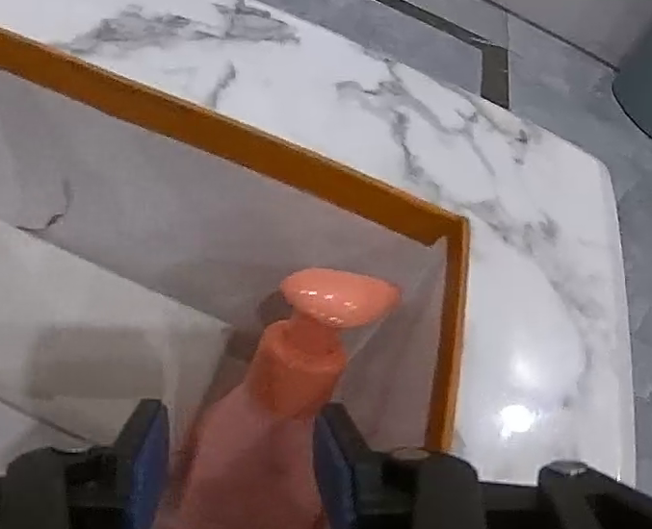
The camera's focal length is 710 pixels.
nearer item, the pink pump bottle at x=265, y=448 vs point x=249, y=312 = the pink pump bottle at x=265, y=448
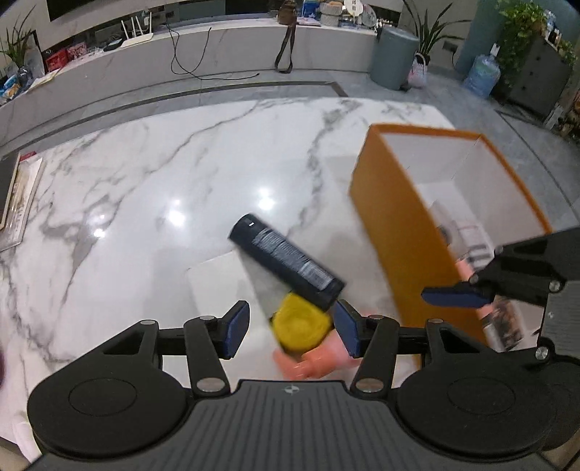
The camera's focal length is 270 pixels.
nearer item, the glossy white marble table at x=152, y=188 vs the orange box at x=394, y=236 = the orange box
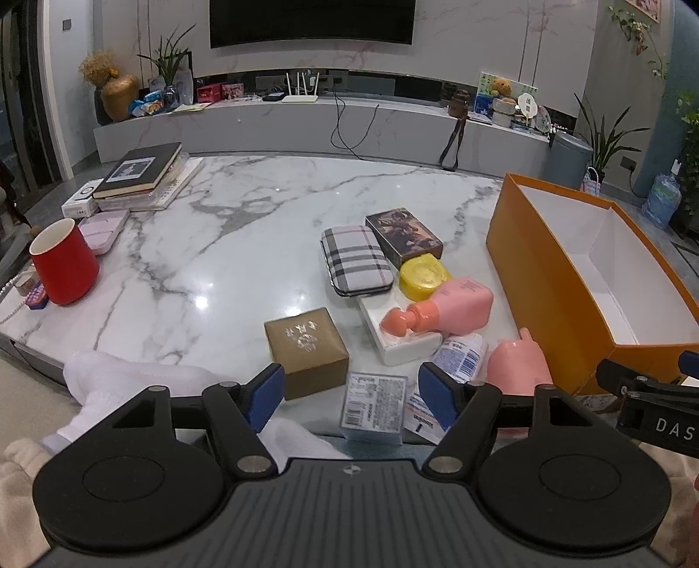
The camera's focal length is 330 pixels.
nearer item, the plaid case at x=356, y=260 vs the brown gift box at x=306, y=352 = the brown gift box
